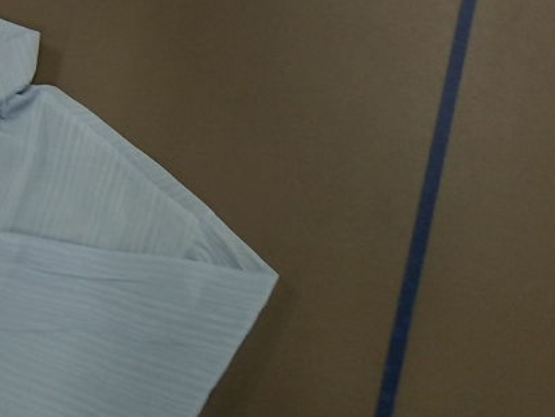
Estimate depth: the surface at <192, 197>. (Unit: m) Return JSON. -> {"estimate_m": 0.404}
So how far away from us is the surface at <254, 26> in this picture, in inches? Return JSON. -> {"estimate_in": 17.0}
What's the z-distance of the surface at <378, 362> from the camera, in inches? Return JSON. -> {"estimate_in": 14.9}
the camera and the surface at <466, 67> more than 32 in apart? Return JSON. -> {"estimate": false}
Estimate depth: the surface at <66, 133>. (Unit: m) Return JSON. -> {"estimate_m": 0.416}
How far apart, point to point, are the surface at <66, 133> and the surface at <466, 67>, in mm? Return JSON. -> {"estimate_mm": 275}
